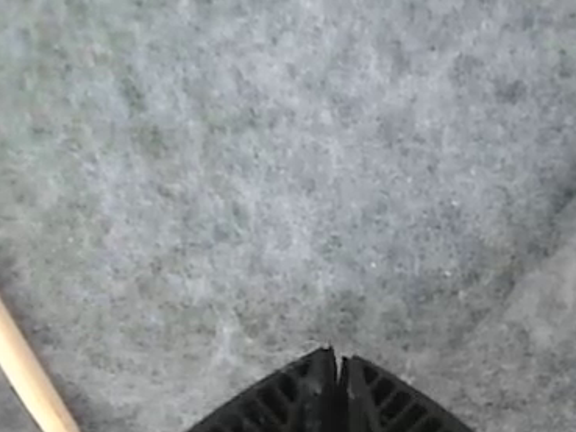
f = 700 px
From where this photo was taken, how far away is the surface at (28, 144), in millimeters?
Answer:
133 mm
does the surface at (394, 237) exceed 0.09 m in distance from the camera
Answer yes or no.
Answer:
Yes
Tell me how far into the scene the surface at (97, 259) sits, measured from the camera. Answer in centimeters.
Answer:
13.4 cm
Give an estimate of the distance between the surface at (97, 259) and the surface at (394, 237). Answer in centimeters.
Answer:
5.5 cm
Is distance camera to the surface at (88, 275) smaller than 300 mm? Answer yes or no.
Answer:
Yes
